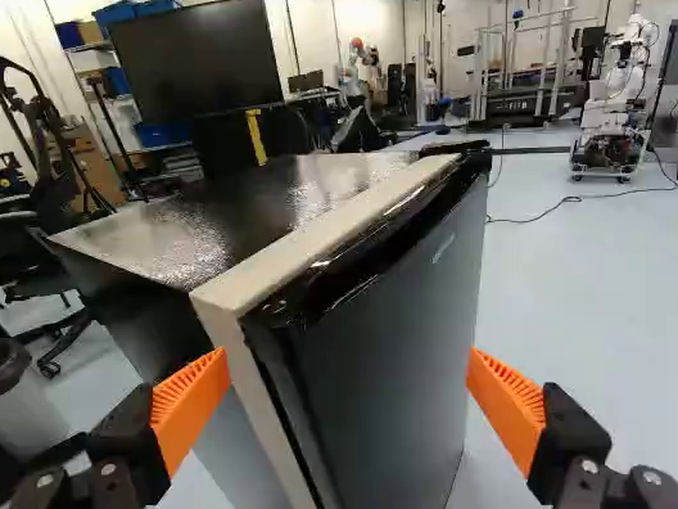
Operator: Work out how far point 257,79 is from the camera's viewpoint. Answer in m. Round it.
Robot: 2.95 meters
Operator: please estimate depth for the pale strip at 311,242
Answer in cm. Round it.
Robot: 24 centimeters
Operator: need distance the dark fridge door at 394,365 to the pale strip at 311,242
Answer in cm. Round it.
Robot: 14 centimeters
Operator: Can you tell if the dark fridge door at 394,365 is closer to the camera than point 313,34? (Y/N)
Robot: Y
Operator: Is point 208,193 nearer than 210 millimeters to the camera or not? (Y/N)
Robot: N
